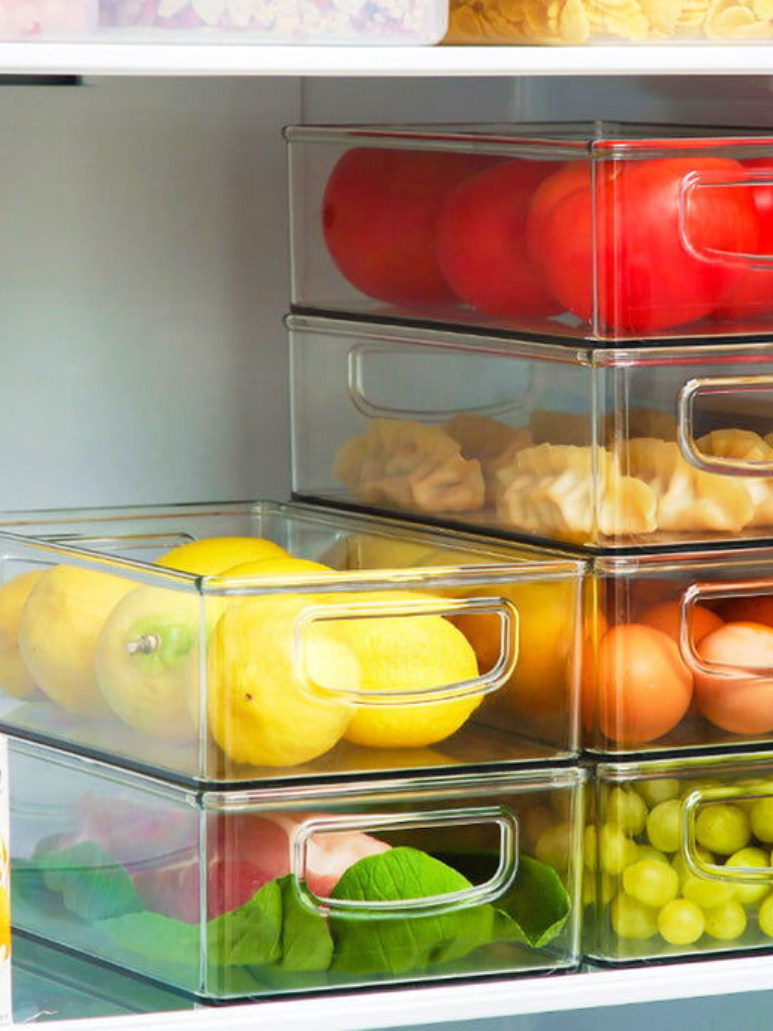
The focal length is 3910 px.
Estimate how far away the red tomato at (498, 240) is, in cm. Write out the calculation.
Edges: (505, 161), (505, 320)
Physical size ≈ 6.3 cm
Size in pixels = 320 − 161 = 159 px
Depth = focal length × physical size ÷ size in pixels = 3910 × 6.3 ÷ 159 = 154.9 cm
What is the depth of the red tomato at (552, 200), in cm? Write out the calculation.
Edges: (588, 163), (527, 246)
Physical size ≈ 4.1 cm
Size in pixels = √((588 − 527)² + (246 − 163)²) = 103 px
Depth = focal length × physical size ÷ size in pixels = 3910 × 4.1 ÷ 103 = 155.6 cm
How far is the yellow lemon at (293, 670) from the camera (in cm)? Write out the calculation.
Edges: (284, 593), (284, 768)
Physical size ≈ 6.5 cm
Size in pixels = 768 − 593 = 175 px
Depth = focal length × physical size ÷ size in pixels = 3910 × 6.5 ÷ 175 = 145.2 cm
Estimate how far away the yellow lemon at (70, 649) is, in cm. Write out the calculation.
Edges: (90, 569), (59, 706)
Physical size ≈ 5.5 cm
Size in pixels = √((90 − 59)² + (706 − 569)²) = 140 px
Depth = focal length × physical size ÷ size in pixels = 3910 × 5.5 ÷ 140 = 153.6 cm
